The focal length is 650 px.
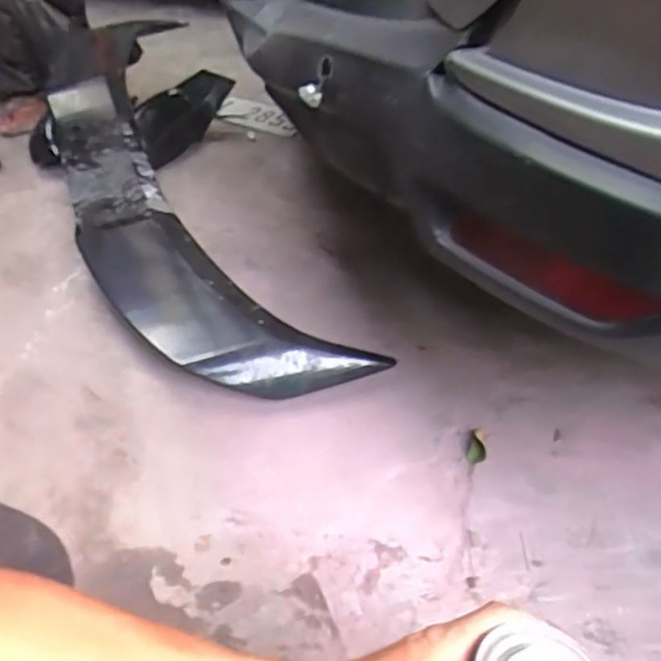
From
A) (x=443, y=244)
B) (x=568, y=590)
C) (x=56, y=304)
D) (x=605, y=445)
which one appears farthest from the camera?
(x=56, y=304)

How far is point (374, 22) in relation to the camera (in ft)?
2.14

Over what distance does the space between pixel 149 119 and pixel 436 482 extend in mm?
1079

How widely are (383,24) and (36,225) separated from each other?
0.89m

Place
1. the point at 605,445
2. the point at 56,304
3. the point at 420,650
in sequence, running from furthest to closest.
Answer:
the point at 56,304, the point at 605,445, the point at 420,650

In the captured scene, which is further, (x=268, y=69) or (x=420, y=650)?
(x=268, y=69)

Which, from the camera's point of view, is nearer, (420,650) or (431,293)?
(420,650)

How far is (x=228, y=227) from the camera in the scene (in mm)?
1285

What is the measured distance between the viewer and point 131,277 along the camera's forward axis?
979mm

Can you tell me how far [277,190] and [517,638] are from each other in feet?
3.86

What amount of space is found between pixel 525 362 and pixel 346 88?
532mm

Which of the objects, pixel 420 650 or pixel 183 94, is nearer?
pixel 420 650

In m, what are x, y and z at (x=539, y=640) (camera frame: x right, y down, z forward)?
(0.132, 0.196, 0.409)

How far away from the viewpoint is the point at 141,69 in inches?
82.25

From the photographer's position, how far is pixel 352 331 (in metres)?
1.09

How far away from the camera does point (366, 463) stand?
2.813 feet

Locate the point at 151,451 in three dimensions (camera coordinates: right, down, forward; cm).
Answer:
(-23.8, 16.1, 86.1)

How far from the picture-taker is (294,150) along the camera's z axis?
5.046ft

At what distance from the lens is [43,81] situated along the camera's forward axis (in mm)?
1557

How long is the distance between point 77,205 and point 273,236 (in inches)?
14.46

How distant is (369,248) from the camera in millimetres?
1264

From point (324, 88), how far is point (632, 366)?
0.64m

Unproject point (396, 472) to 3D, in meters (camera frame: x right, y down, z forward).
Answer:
(0.087, 0.185, 0.845)
